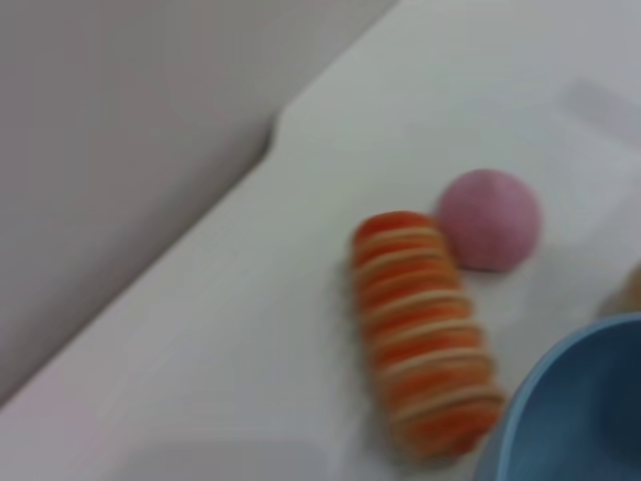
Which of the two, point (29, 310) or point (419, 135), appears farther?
point (419, 135)

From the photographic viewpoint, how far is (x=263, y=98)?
1.505ft

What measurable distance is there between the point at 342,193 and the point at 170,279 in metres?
0.13

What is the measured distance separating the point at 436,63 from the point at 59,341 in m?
0.36

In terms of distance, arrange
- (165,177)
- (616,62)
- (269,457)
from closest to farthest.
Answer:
1. (269,457)
2. (165,177)
3. (616,62)

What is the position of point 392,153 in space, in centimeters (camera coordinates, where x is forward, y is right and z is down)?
(44.9, 5.7, -6.6)

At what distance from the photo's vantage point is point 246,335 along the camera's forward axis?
0.36 metres

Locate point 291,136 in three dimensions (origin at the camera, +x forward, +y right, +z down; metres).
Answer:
(0.467, -0.017, -0.082)

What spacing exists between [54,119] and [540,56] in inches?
15.22

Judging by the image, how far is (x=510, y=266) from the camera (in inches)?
14.41

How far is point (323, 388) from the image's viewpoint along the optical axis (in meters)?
0.34

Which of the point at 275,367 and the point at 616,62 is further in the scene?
the point at 616,62

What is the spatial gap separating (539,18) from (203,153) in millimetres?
328

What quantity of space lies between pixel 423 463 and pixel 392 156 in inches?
8.73

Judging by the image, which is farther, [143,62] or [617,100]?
[617,100]

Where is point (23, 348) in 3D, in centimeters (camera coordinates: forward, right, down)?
(36.9, -17.4, 6.3)

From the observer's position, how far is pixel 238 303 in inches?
14.75

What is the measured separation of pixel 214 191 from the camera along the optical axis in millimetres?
460

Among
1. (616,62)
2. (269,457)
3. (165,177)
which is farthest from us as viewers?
(616,62)

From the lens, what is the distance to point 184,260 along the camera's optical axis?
0.40 metres

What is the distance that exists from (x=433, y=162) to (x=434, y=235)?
10.4 centimetres

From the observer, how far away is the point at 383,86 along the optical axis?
49.8 centimetres

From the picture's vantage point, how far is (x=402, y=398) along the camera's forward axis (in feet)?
0.98
